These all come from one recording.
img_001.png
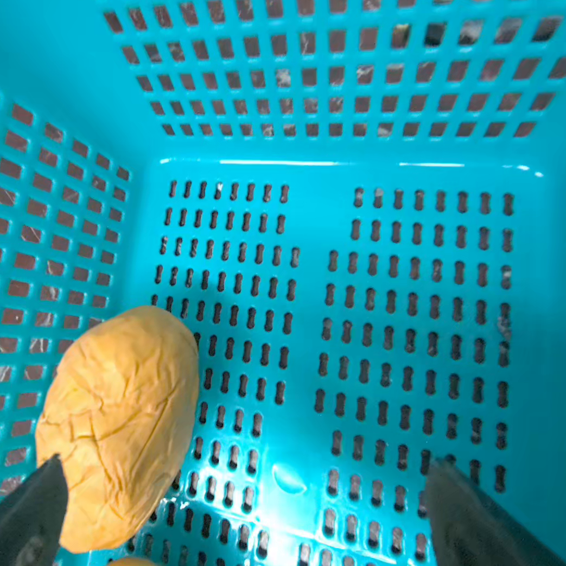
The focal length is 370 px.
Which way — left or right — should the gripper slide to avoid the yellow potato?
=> Right
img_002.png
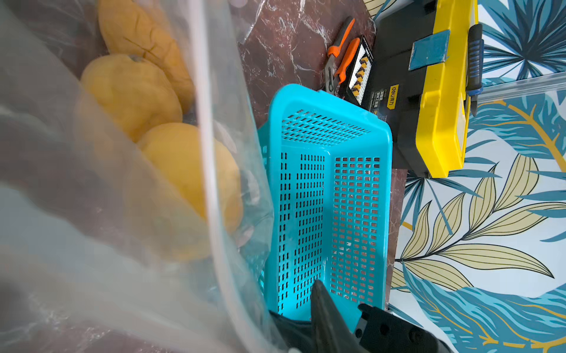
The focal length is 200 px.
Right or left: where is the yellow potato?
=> Left
